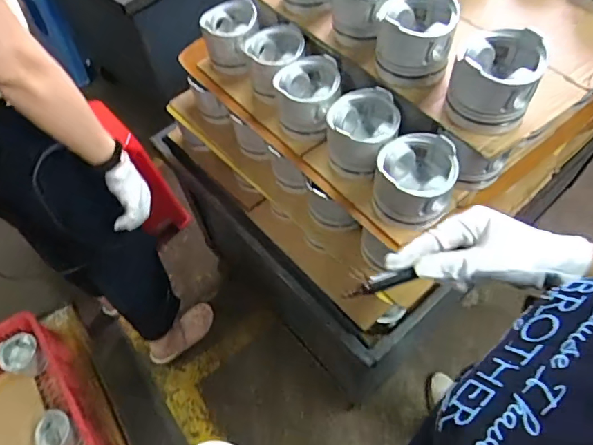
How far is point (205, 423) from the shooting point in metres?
1.354

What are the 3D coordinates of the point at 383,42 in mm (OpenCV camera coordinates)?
(113, -235, 592)

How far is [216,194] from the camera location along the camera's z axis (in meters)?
0.957

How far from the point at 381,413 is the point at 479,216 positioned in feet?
3.589

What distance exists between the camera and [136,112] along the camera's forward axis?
7.350ft

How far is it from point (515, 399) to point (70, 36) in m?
2.196

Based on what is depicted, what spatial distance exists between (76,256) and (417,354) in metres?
1.022

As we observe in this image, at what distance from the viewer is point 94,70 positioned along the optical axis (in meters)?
2.084

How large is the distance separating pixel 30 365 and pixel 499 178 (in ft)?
4.108

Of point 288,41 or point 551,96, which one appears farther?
point 288,41

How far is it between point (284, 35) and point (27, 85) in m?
0.403

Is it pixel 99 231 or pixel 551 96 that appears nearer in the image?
pixel 551 96

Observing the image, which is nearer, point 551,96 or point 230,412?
point 551,96

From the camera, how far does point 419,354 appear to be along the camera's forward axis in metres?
1.428

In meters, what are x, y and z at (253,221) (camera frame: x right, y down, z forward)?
(-0.088, -0.002, 0.923)

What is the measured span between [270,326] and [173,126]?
73.0 centimetres

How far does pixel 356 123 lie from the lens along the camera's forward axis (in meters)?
0.690

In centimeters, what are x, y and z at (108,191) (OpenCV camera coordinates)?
(-34.1, -5.6, 82.4)

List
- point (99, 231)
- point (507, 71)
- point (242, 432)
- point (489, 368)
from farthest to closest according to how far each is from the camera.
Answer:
point (242, 432) > point (99, 231) > point (507, 71) > point (489, 368)

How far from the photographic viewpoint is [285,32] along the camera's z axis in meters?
0.773

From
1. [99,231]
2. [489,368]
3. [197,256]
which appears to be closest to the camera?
[489,368]

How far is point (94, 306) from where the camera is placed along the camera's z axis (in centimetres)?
151.2

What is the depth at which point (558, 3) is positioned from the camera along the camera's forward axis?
0.734 m
